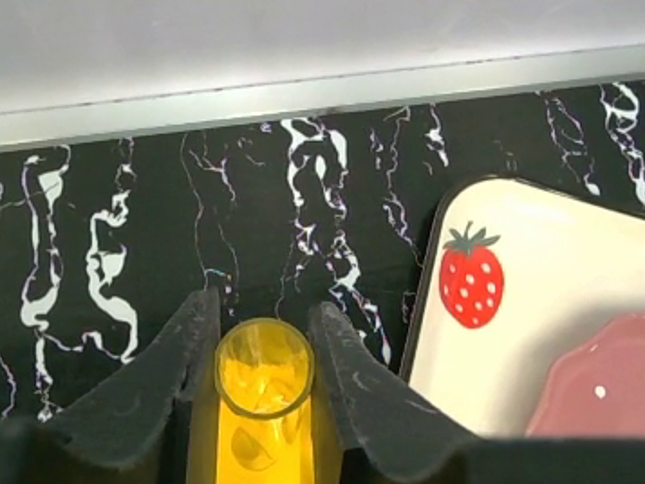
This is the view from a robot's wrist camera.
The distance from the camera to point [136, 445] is 7.3 centimetres.
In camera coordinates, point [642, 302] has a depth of 44.4 centimetres.
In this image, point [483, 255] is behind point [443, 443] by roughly 35.8 centimetres.
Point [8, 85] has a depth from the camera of 40.6 centimetres.
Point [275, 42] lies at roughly 41.8 centimetres from the camera.
